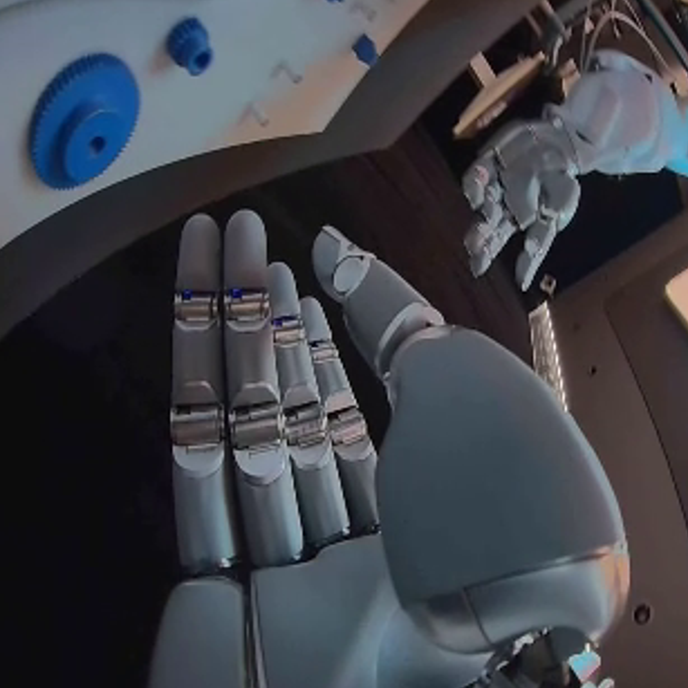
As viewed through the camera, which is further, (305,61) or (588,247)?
(588,247)

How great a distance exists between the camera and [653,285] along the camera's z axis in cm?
158.7

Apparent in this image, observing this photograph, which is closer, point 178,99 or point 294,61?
point 178,99

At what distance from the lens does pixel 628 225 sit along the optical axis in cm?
206.0

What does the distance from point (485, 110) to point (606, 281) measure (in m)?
1.96

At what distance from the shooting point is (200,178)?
26.6cm

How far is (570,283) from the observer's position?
2.53 m

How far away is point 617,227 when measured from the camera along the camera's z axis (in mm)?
2147

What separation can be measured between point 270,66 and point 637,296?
283.0 cm

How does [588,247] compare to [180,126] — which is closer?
[180,126]

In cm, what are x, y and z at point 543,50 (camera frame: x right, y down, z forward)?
(86.7, -113.6, 95.8)

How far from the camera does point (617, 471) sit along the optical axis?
1.10m

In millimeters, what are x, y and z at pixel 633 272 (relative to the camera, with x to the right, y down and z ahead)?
(2564, -562, 1876)

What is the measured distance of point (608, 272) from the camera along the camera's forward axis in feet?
7.17

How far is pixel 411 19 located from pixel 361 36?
0.08m

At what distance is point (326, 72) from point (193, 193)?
0.16 meters

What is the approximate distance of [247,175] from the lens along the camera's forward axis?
0.34 metres
